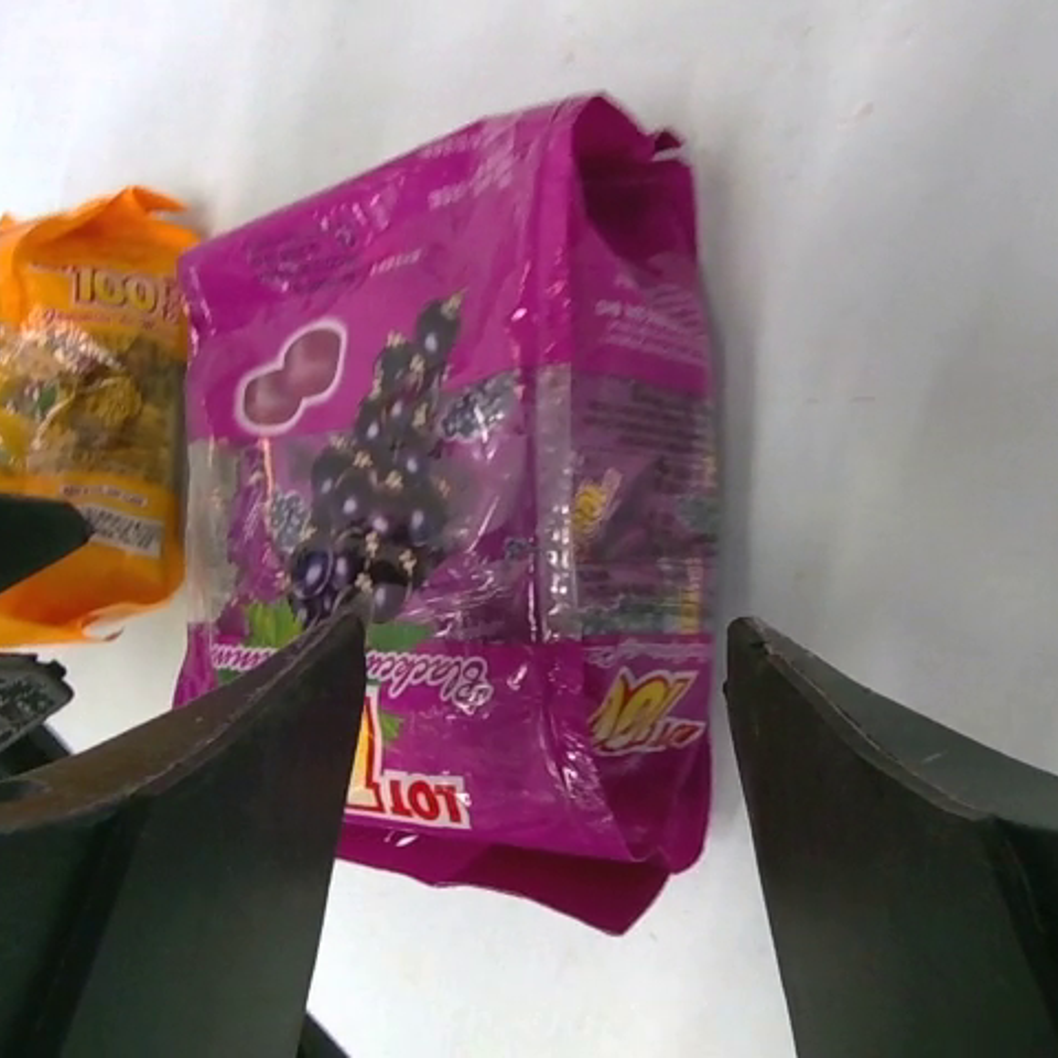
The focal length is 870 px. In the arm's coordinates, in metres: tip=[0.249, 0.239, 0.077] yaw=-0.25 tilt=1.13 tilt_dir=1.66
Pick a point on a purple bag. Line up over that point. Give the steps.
Purple bag: at (448, 375)
Spot straight below the gripper: (563, 632)
Gap right in the image ≈ -0.027 m
Gap up in the image ≈ 0.052 m
Image right, in the arm's axes = (cos(yaw), sin(yaw)) = (cos(-0.25), sin(-0.25)) = (0.969, -0.247)
Image up, in the arm's axes = (-sin(yaw), cos(yaw)) = (0.247, 0.969)
Move = gap right × image right + gap up × image up = -0.027 × (0.969, -0.247) + 0.052 × (0.247, 0.969) = (-0.013, 0.057) m
New position = tip + move = (0.249, 0.239) + (-0.013, 0.057) = (0.236, 0.296) m
Distance to move = √((-0.013)² + 0.057²) = 0.058 m
Lined up already (within 0.02 m)? 0.058 ≥ 0.02, so no
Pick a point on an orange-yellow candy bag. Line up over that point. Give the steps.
Orange-yellow candy bag: at (27, 351)
Spot straight below the gripper: (563, 632)
Gap right in the image ≈ -0.203 m
Gap up in the image ≈ 0.093 m
Image right, in the arm's axes = (cos(yaw), sin(yaw)) = (cos(-0.25), sin(-0.25)) = (0.969, -0.247)
Image up, in the arm's axes = (-sin(yaw), cos(yaw)) = (0.247, 0.969)
Move = gap right × image right + gap up × image up = -0.203 × (0.969, -0.247) + 0.093 × (0.247, 0.969) = (-0.174, 0.140) m
New position = tip + move = (0.249, 0.239) + (-0.174, 0.140) = (0.075, 0.379) m
Distance to move = √((-0.174)² + 0.140²) = 0.223 m
Lined up already (within 0.02 m)? 0.223 ≥ 0.02, so no
